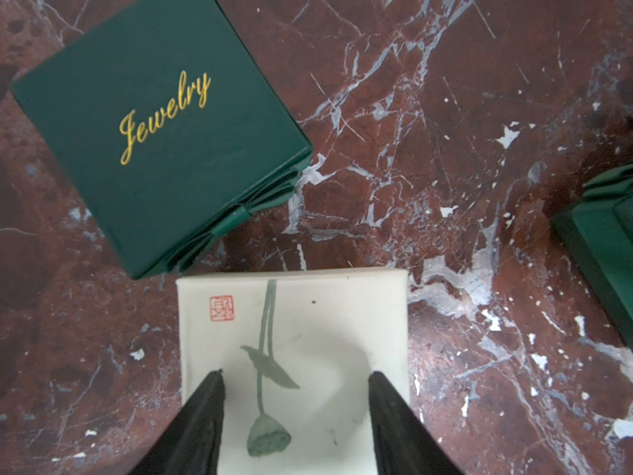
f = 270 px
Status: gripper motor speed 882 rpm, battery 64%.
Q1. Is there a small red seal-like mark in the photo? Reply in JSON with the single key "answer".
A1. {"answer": "yes"}

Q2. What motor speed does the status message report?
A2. The reported gripper motor speed is 882 rpm.

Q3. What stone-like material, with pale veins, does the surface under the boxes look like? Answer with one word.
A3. Marble

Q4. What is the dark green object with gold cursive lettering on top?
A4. A jewelry box

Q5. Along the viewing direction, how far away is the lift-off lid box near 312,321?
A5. 99mm from the camera.

